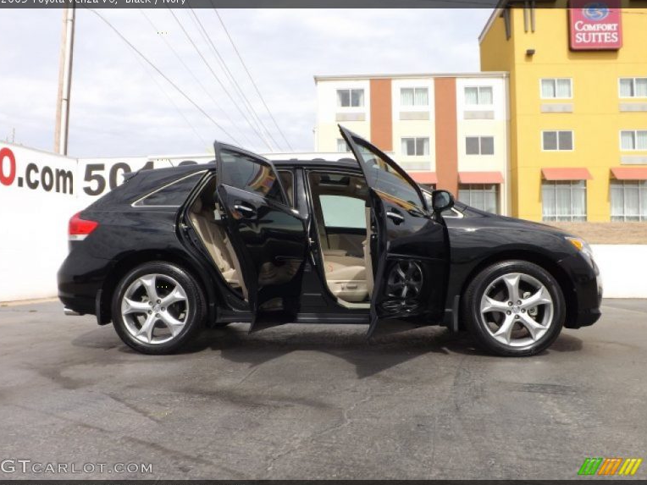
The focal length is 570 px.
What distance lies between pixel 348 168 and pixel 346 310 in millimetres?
1212

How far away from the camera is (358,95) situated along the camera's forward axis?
36.4m

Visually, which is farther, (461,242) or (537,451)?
(461,242)

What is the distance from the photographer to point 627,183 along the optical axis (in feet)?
116

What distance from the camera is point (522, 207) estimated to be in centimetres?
3518

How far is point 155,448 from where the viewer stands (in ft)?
9.07

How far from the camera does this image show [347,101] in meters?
36.4

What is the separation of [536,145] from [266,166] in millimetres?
33810

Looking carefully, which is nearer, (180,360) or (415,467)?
(415,467)

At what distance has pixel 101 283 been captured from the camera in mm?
4835

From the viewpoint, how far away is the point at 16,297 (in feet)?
38.0

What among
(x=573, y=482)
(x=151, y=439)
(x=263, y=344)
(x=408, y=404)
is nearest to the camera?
(x=573, y=482)

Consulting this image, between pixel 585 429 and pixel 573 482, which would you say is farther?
pixel 585 429

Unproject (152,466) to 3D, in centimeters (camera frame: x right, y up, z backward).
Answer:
(-75, -99, -255)

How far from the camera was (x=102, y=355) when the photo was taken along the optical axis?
16.2ft

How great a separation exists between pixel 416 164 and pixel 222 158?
33.1m

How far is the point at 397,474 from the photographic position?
2447 mm

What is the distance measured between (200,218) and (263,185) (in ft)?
3.52

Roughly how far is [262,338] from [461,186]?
32.4 meters

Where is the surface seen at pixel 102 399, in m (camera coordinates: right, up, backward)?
(-1.38, -0.98, -3.61)

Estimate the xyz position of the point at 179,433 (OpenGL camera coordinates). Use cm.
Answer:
(-74, -99, -296)

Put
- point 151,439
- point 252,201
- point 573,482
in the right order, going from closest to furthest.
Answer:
point 573,482 → point 151,439 → point 252,201

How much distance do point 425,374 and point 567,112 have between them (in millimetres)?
35320
